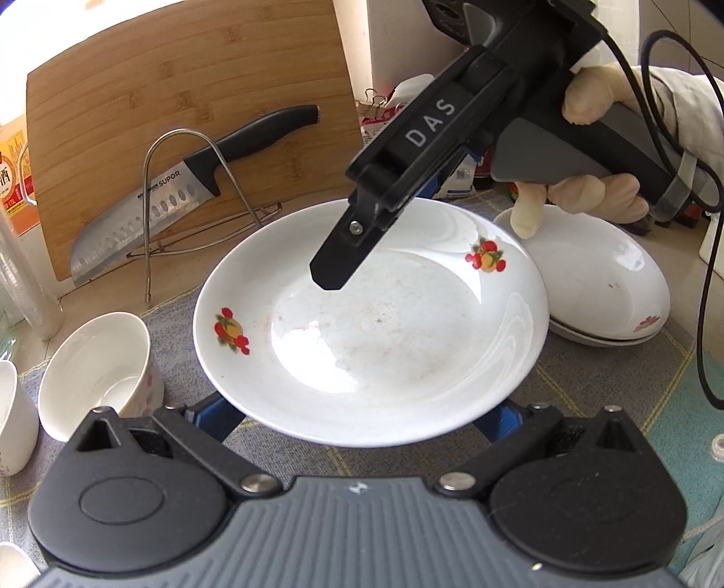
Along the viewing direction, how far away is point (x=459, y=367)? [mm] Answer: 149 mm
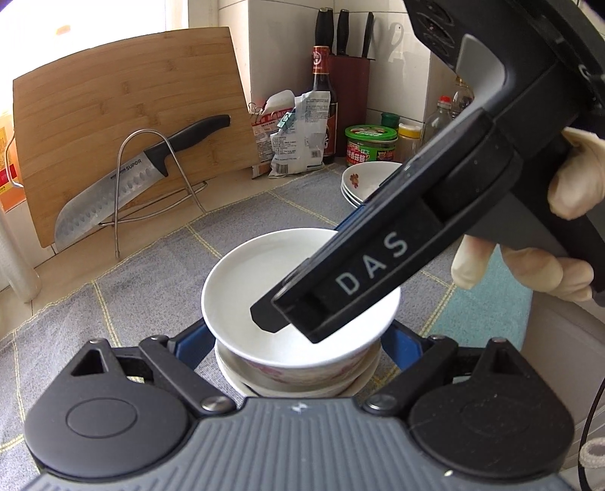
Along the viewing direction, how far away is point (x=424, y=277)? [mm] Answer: 300 mm
